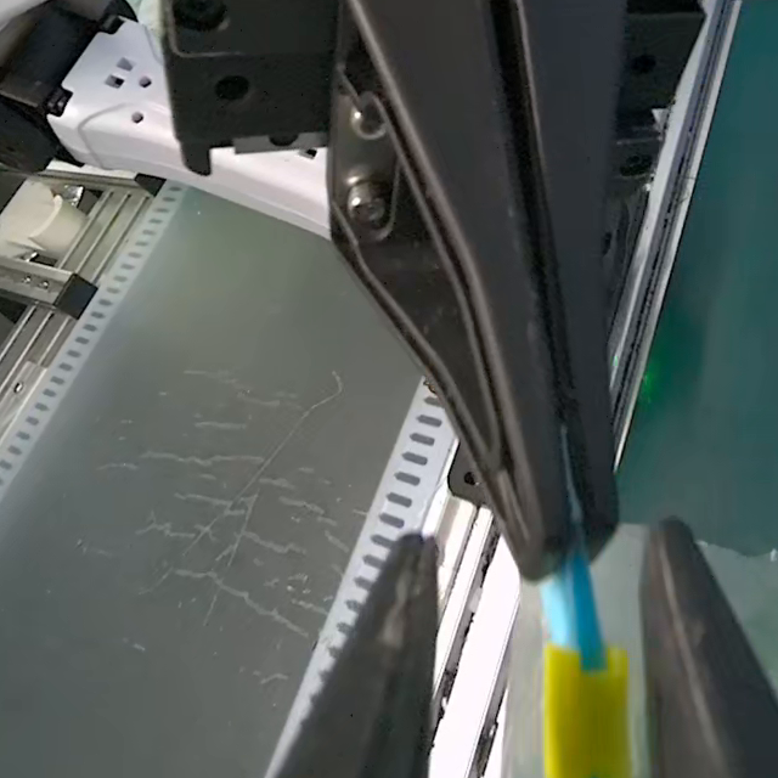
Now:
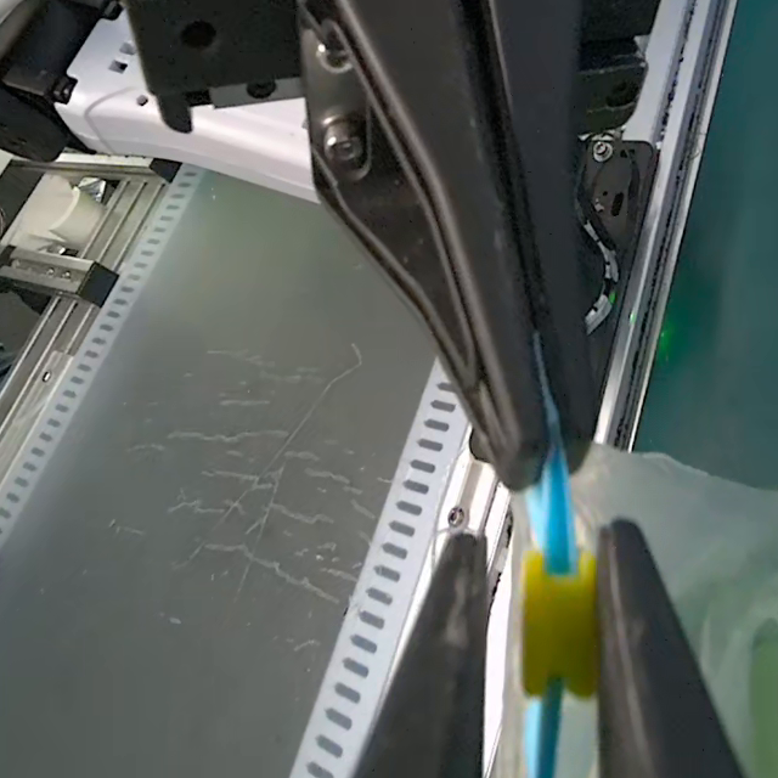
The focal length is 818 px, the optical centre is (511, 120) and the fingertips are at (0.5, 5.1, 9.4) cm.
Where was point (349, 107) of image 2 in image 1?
[374, 168]
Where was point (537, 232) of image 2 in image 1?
[568, 323]
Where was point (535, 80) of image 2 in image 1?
[572, 171]
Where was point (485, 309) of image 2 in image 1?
[515, 399]
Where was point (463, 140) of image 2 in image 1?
[500, 228]
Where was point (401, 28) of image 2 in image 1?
[444, 111]
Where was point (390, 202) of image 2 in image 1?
[410, 265]
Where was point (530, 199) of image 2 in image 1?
[562, 290]
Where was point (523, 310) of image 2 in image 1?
[552, 402]
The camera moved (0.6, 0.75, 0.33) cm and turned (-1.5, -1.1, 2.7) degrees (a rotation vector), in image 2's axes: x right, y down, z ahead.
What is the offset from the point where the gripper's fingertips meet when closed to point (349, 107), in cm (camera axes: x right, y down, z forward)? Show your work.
Same point in image 1: (374, 168)
Lens distortion: small, but non-square pixels can throw off triangulation
Depth ≈ 13.9 cm
Right of the camera = (x - centre x) · depth / focal length = (349 - 511) · 13.9 / 818 = -2.8 cm
Down from the camera = (y - centre y) · depth / focal length = (107 - 120) · 13.9 / 818 = -0.2 cm
Offset = (right, down, depth) - fingertips = (-2.8, -0.2, 13.9) - (0.5, 5.1, 9.4) = (-3.3, -5.3, 4.5) cm
Between the fingers? no
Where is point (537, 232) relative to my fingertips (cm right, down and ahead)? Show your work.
Same point in image 1: (568, 323)
Lens distortion: small, but non-square pixels can throw off triangulation
Depth ≈ 11.8 cm
Right of the camera = (x - centre x) · depth / focal length = (537 - 511) · 11.8 / 818 = 0.4 cm
Down from the camera = (y - centre y) · depth / focal length = (232 - 120) · 11.8 / 818 = 1.6 cm
Offset = (right, down, depth) - fingertips = (0.4, 1.6, 11.8) - (0.5, 5.1, 9.4) = (-0.1, -3.5, 2.4) cm
Between the fingers? no
